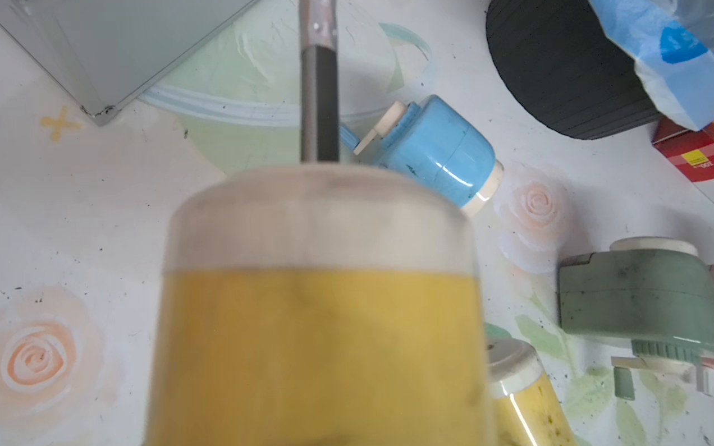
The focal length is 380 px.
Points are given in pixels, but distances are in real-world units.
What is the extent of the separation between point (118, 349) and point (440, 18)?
370 mm

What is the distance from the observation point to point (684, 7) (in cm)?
22.8

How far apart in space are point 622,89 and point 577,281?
145 millimetres

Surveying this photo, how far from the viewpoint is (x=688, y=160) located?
0.42 m

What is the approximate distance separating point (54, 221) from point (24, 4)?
0.432ft

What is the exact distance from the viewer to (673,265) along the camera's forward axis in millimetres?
278

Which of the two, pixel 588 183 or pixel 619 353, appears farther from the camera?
pixel 588 183

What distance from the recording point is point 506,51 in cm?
35.7

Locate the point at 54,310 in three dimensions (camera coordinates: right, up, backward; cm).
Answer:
(-17.6, -4.7, -21.1)

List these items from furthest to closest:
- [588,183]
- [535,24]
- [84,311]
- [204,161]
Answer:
[588,183] > [535,24] > [204,161] > [84,311]

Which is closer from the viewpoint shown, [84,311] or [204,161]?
[84,311]

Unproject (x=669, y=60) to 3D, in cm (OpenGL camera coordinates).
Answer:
(19.4, 9.7, -24.6)

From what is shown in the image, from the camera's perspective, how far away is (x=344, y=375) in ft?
0.16

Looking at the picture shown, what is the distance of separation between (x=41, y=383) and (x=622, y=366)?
384mm

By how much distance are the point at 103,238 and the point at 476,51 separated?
355mm

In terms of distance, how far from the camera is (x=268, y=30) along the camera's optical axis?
0.29 metres

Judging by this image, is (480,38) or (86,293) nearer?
(86,293)

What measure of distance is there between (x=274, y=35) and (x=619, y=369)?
0.36 m

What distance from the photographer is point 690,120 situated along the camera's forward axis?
30.5cm

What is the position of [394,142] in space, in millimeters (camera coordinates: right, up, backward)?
(23, 49, -237)

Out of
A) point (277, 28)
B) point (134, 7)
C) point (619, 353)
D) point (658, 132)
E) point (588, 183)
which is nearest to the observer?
point (134, 7)

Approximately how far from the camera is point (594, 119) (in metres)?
0.35

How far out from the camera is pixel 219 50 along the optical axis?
27.4 centimetres
